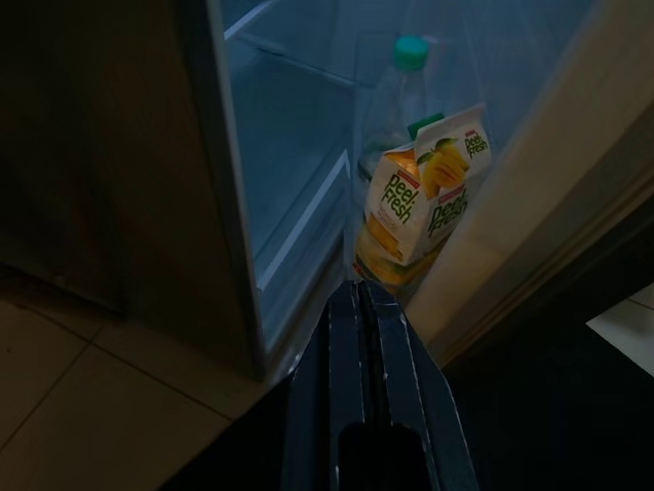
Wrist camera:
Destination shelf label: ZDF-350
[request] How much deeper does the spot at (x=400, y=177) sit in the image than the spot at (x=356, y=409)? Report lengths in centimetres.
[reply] 25.5 cm
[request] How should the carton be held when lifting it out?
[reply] Keep it upright and grip gently.
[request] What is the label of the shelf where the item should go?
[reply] The destination shelf label is ZDF-350.
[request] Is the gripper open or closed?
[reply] The gripper looks closed, or very nearly so.
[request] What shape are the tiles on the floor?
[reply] The floor tiles look rectangular, with straight edges.
